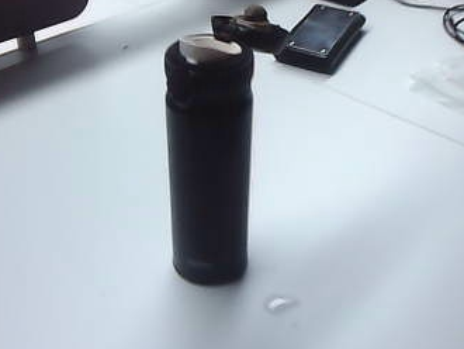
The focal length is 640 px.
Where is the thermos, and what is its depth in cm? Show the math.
Location: (208, 162)
Opposite edges: (168, 159), (250, 159)
Apparent span = 250 - 168 = 82 px
Real span ≈ 6.0 cm
Depth = focal length * real span / apparent span = 640 * 6.0 / 82 = 46.8 cm
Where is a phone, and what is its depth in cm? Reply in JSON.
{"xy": [319, 33], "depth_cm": 87.9}
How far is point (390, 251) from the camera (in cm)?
57.9
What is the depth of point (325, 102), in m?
0.786
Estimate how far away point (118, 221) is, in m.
0.587
